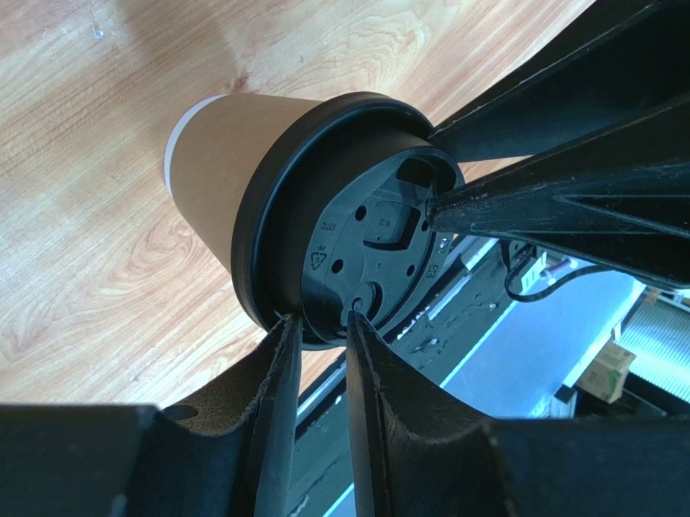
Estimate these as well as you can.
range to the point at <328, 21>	22.2 centimeters
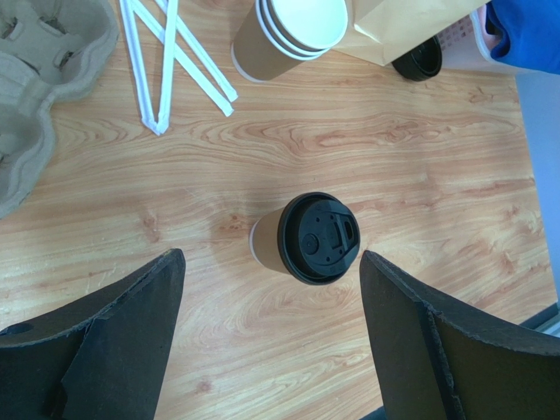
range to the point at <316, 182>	48.6 centimeters
